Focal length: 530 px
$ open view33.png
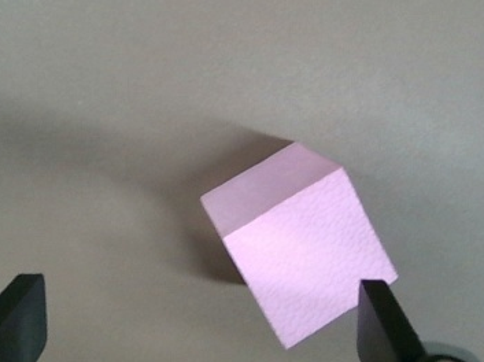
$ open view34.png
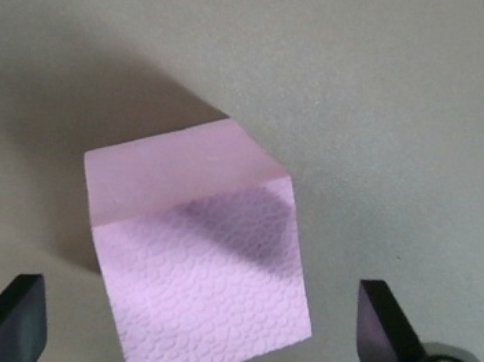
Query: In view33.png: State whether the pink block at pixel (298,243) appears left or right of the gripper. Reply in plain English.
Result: It's right for the pink block at pixel (298,243).
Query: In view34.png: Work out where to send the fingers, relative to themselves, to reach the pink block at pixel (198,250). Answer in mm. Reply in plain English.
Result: 1 millimetre to the left, 20 millimetres up and 7 millimetres back to get there.
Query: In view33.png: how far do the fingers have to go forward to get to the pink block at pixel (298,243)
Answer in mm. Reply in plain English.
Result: Roughly 62 millimetres ahead of the tips.
